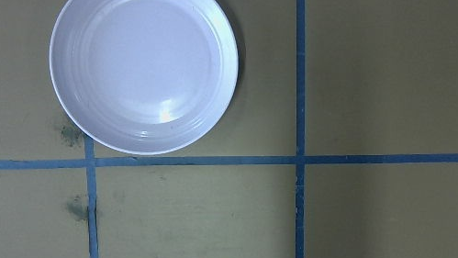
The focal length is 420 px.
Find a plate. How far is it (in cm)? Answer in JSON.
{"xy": [145, 52], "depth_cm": 47.1}
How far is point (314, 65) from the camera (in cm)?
48.1
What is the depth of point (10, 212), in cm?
48.8
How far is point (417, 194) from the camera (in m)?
0.50
